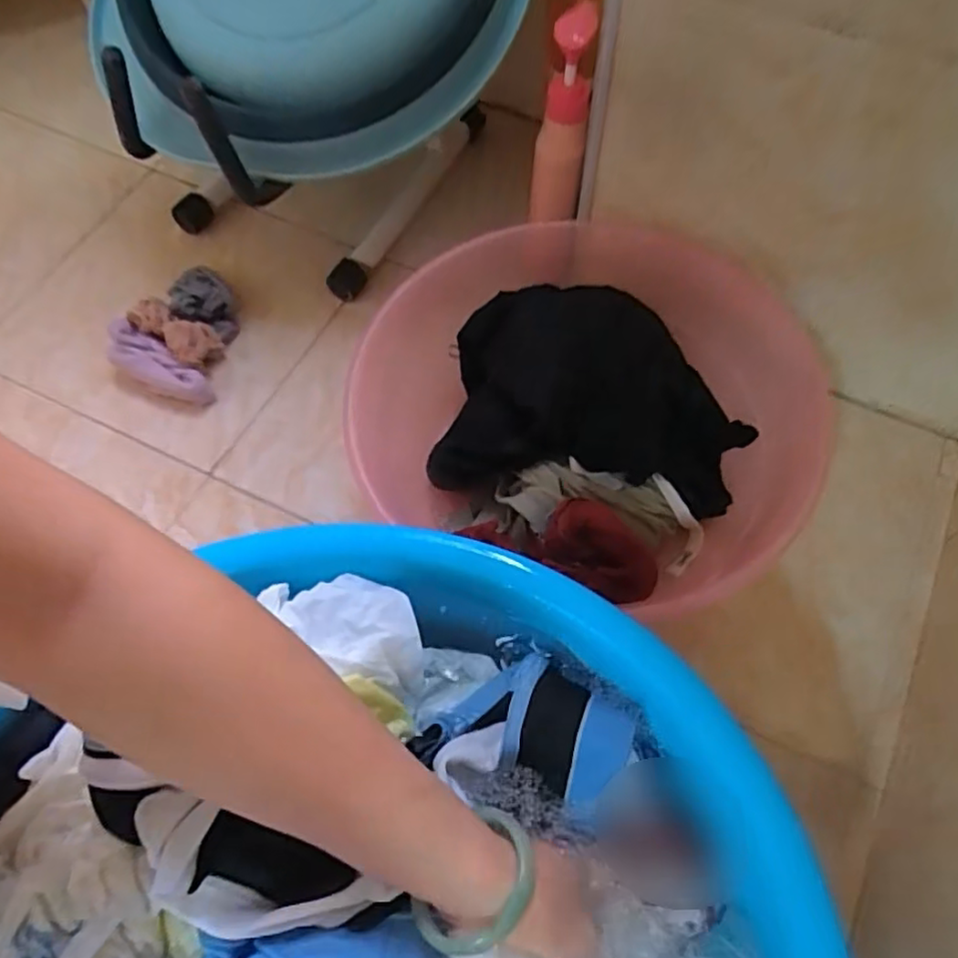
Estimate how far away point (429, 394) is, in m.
0.501
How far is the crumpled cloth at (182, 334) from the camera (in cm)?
63.6
